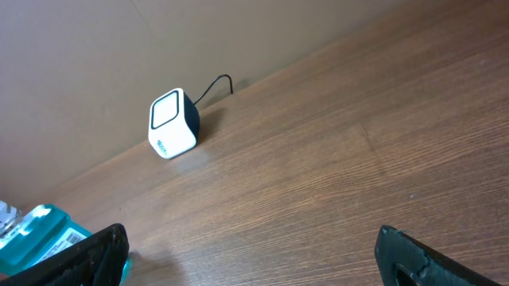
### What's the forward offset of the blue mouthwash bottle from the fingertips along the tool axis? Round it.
6 inches

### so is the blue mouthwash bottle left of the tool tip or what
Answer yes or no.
yes

